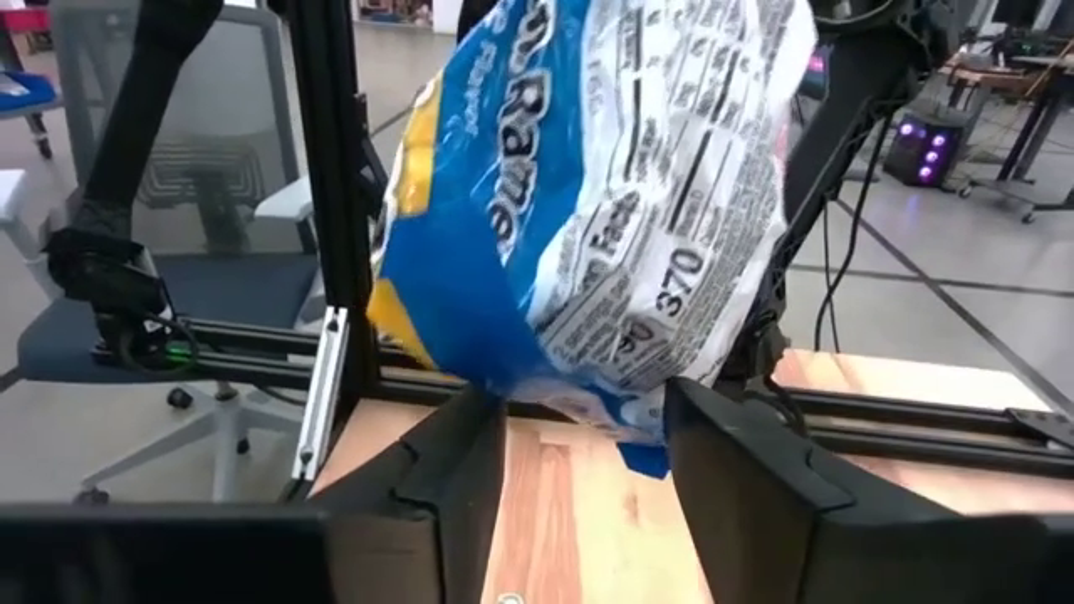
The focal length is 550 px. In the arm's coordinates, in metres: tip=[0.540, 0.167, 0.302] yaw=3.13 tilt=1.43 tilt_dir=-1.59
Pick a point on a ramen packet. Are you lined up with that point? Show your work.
Ramen packet: at (588, 220)
Going straight down, the gripper lands at: (590, 397)
Offset right in the image ~ -0.004 m
Offset up in the image ~ 0.002 m
Image right, in the arm's axes = (cos(yaw), sin(yaw)) = (cos(3.13), sin(3.13)) = (-1.000, 0.012)
Image up, in the arm's axes = (-sin(yaw), cos(yaw)) = (-0.012, -1.000)
Move = offset right * image right + offset up * image up = -0.004 * (-1.000, 0.012) + 0.002 * (-0.012, -1.000) = (0.004, -0.002) m
New position = tip + move = (0.540, 0.167) + (0.004, -0.002) = (0.544, 0.165) m
Length of the move = sqrt(0.004**2 + (-0.002)**2) = 0.004 m
Lined up (within 0.02 m)? 0.004 < 0.02, so yes
